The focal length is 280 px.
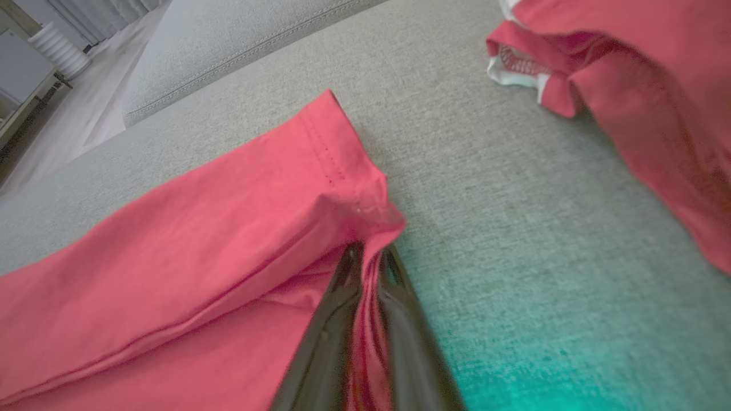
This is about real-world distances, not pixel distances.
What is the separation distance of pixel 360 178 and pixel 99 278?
0.113m

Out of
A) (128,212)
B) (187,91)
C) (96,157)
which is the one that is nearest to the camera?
(128,212)

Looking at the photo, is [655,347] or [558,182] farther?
[558,182]

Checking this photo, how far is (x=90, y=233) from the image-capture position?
11.5cm

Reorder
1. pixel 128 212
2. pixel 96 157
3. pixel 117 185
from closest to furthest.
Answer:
1. pixel 128 212
2. pixel 117 185
3. pixel 96 157

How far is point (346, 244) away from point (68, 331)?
114mm

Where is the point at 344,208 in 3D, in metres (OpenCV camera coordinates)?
(-0.007, -0.006, 0.088)

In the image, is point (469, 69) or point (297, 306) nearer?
point (297, 306)

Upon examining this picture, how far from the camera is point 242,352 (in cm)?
9.0

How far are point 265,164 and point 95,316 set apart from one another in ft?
0.283

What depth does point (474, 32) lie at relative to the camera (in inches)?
5.96

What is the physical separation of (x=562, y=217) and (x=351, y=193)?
0.068 m

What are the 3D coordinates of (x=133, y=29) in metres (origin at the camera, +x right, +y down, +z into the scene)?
(-2.119, -1.815, 2.448)

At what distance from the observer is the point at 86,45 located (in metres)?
2.693

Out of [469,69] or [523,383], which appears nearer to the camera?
[523,383]

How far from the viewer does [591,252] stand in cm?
8.2

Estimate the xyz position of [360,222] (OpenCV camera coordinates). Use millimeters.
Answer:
(-2, -2, 91)

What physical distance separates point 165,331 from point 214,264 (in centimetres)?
2.7

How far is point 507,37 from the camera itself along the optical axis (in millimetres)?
108

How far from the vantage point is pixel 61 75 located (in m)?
2.174

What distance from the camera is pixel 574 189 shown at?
0.092 m

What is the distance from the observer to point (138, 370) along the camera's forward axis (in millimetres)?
96

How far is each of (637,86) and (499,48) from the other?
5.6cm
